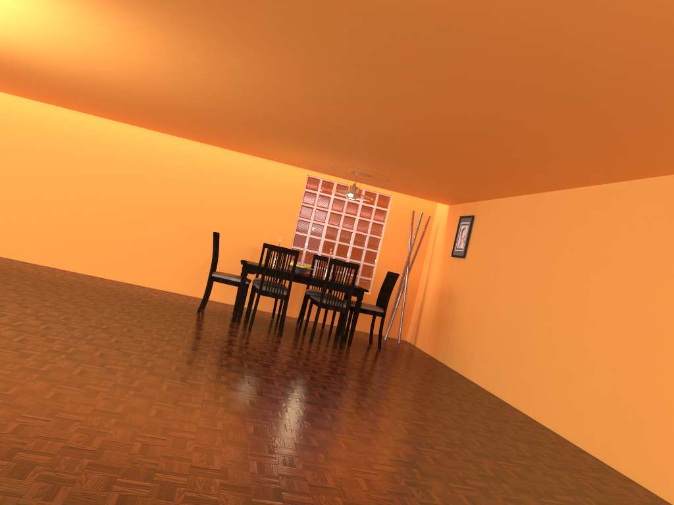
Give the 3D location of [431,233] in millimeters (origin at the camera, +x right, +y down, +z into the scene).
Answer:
(1179, -242, 7284)

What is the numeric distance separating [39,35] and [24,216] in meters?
3.55

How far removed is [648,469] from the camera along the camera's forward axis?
3054 millimetres

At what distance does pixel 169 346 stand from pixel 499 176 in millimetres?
2749

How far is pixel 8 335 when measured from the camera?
3.20m

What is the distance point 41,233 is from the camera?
652cm

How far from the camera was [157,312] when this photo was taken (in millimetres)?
5102

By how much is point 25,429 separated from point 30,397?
1.15ft

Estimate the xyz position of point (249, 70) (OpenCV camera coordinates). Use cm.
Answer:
(-48, -100, 322)

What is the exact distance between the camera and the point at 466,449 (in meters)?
3.01

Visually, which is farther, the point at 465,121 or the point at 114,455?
the point at 465,121

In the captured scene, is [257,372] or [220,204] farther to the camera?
[220,204]

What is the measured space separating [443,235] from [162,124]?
11.0 feet

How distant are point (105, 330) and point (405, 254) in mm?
4153

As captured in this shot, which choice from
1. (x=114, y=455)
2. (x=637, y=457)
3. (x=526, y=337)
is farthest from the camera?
(x=526, y=337)

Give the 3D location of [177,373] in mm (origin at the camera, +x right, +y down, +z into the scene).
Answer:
(-878, 665, 3212)

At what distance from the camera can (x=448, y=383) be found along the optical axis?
486cm

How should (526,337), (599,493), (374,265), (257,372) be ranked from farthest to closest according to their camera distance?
(374,265) > (526,337) > (257,372) > (599,493)

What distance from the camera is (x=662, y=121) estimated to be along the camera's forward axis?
8.38ft

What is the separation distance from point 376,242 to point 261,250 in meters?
1.41

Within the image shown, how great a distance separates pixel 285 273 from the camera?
5557 millimetres

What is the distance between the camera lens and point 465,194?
19.0ft

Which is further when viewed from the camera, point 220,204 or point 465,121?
point 220,204
